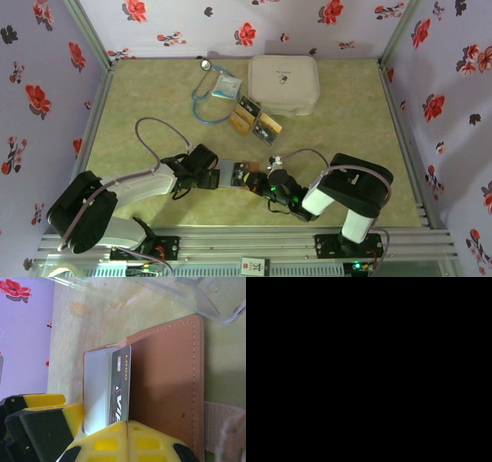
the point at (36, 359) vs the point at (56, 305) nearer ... the point at (56, 305)
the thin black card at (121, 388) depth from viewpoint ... 11.1 cm
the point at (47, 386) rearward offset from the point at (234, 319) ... 48.7 cm
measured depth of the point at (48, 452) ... 14.0 cm
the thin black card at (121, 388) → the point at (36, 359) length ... 62.2 cm
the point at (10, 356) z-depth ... 56.6 cm
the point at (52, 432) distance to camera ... 14.3 cm
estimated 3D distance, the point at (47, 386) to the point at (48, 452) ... 46.1 cm
